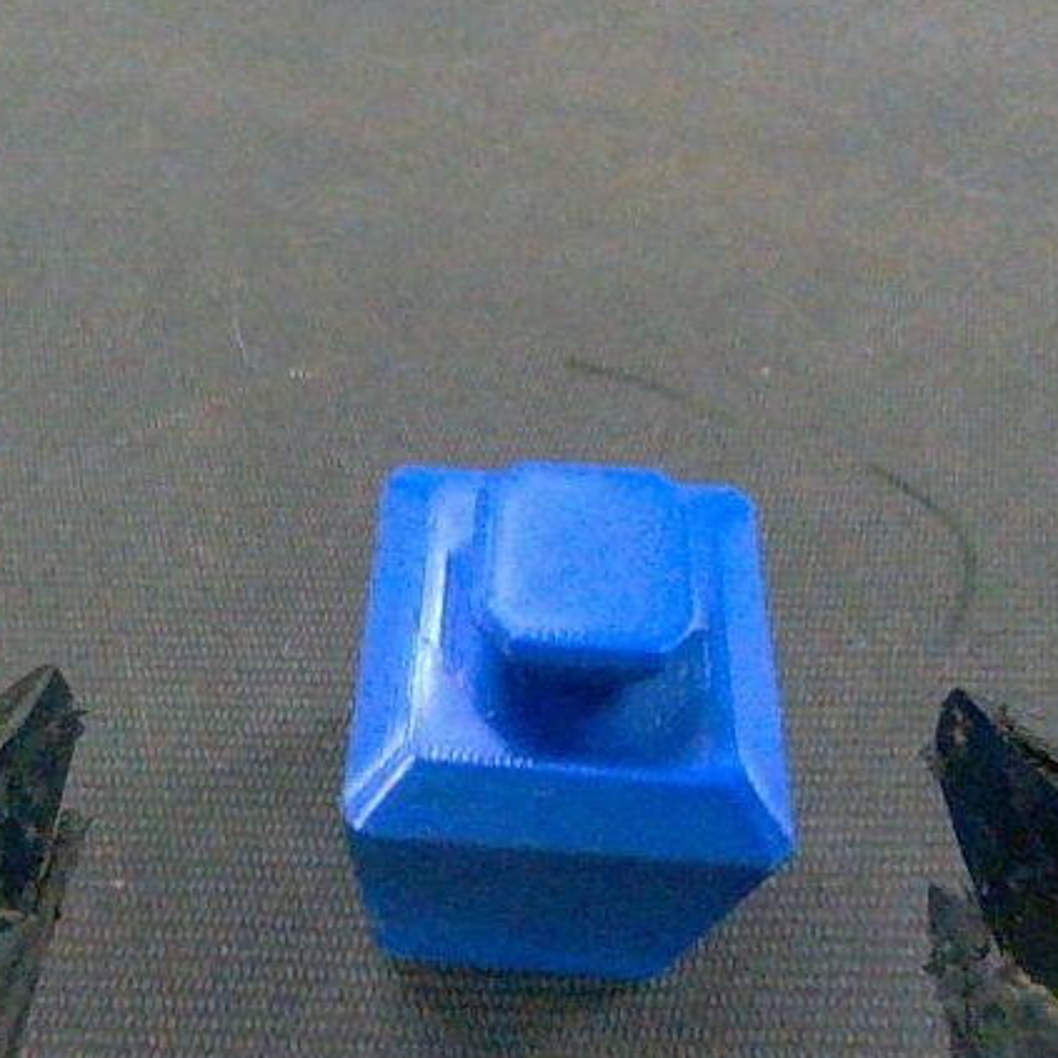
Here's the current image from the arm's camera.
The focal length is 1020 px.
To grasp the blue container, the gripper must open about 1.7in.
